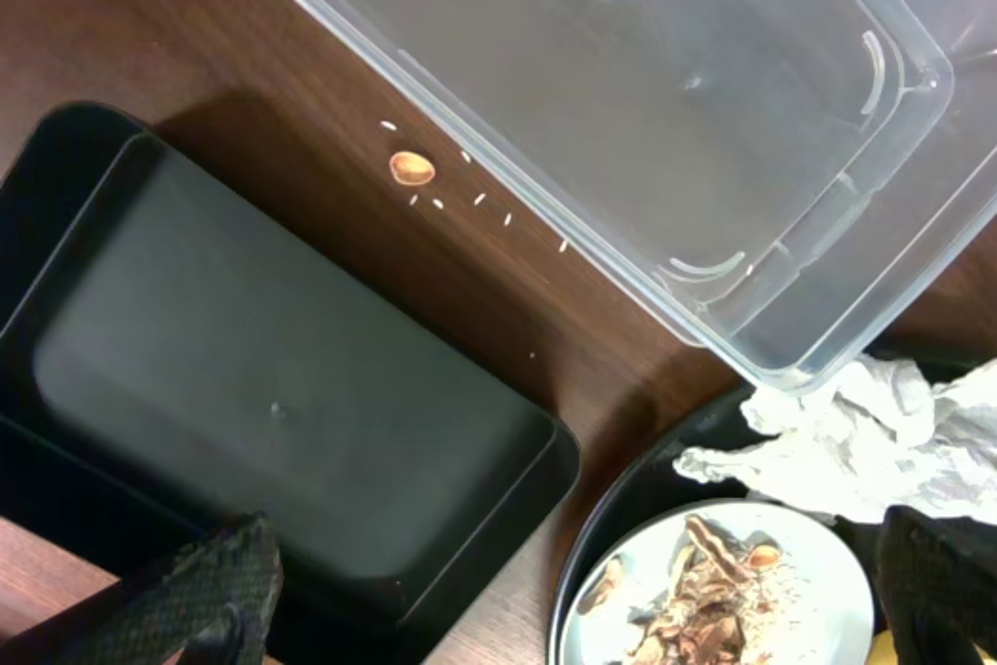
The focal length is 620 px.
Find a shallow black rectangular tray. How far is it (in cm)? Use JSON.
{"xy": [101, 190], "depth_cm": 28.4}
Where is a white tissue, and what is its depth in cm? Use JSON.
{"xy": [891, 439], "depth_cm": 31.8}
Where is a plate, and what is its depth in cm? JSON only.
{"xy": [752, 521], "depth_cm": 35.1}
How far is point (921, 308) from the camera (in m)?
0.34
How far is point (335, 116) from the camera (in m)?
0.29
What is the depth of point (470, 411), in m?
0.33
